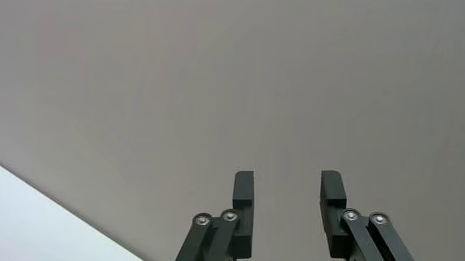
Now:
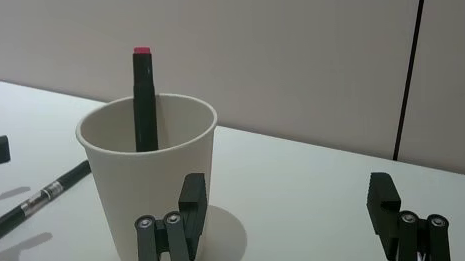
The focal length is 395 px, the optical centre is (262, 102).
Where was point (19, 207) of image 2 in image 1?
out of view
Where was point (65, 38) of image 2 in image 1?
[101, 157]
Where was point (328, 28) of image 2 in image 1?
out of view
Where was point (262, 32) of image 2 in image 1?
hidden
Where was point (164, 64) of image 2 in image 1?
hidden
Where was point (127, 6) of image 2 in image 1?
[189, 150]
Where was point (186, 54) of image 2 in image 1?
hidden
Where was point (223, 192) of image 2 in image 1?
out of view
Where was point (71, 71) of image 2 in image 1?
[94, 195]
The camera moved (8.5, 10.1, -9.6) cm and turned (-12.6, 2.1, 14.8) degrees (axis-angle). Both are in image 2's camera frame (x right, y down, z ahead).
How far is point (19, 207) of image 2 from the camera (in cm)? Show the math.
In image 1: out of view, so can't triangulate
Depth by eye ≈ 33.1 cm
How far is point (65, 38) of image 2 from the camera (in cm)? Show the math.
In image 1: (101, 157)
Lens distortion: small
Corrected for the turn = (101, 157) rotated by (12.6, -2.1, -14.8) degrees = (95, 112)
Parallax in y = 112 − 38 = 74 px
Pixels from centre = 112 − 102 = 10 px
Depth = (focal length × move down − pixels from centre × move ahead) / parallax = (395 × 10.1 − 10 × (-9.6)) / 74 = (3989.5 − (-96)) / 74 = 4085.5 / 74 = 55.2 cm
